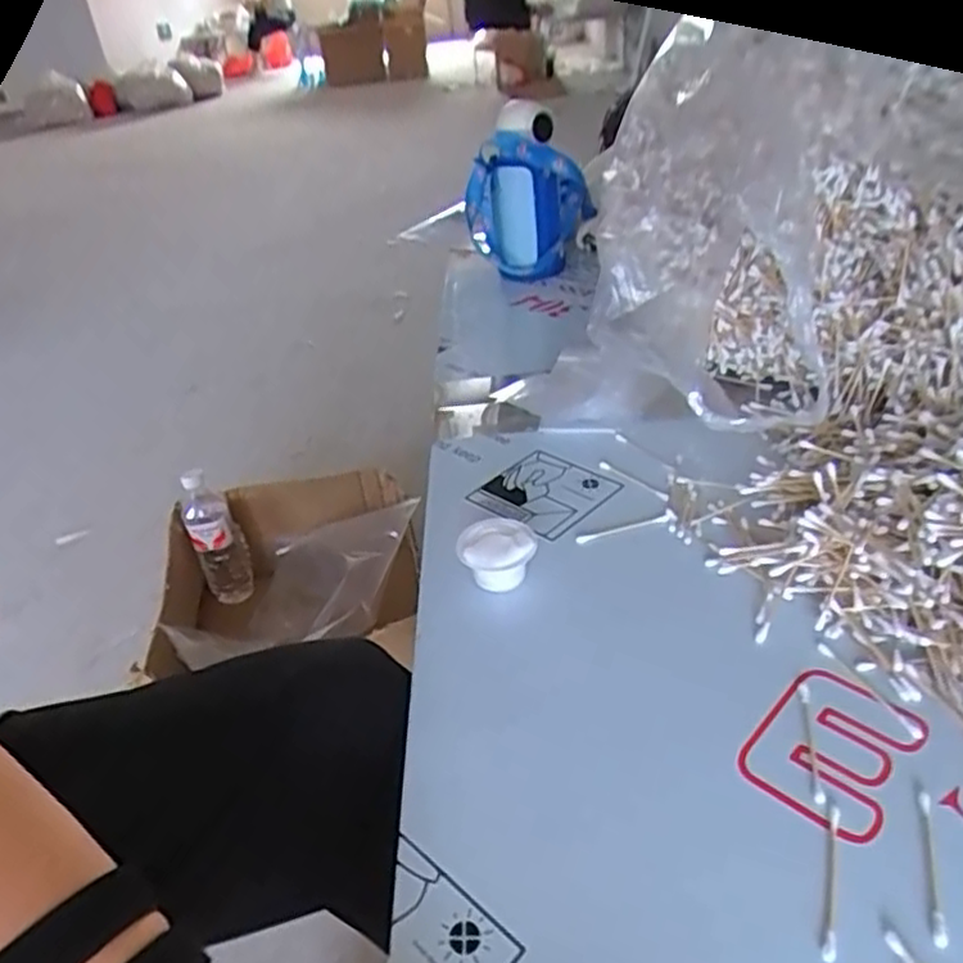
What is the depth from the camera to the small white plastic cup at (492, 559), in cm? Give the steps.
Edges: (456, 548), (537, 548)
Actual span across the view ≈ 5.7 cm
Apparent span = 537 - 456 = 81 px
Focal length ≈ 770 px
Distance from the camera = focal length · actual span / apparent span = 770 · 5.7 / 81 = 54.2 cm
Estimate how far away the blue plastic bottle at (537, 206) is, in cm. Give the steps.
Edges: (517, 131), (517, 280)
Actual span across the view ≈ 20.3 cm
Apparent span = 280 - 131 = 149 px
Distance from the camera = focal length · actual span / apparent span = 770 · 20.3 / 149 = 104.9 cm
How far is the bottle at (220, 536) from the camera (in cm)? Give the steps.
Edges: (189, 470), (242, 602)
Actual span across the view ≈ 22.3 cm
Apparent span = √((242 - 189)² + (602 - 470)²) = 142 px
Distance from the camera = focal length · actual span / apparent span = 770 · 22.3 / 142 = 120.9 cm
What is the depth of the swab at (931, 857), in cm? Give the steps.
Edges: (919, 782), (940, 949)
Actual span across the view ≈ 7.5 cm
Apparent span = √((940 - 919)² + (949 - 782)²) = 168 px
Distance from the camera = focal length · actual span / apparent span = 770 · 7.5 / 168 = 34.4 cm
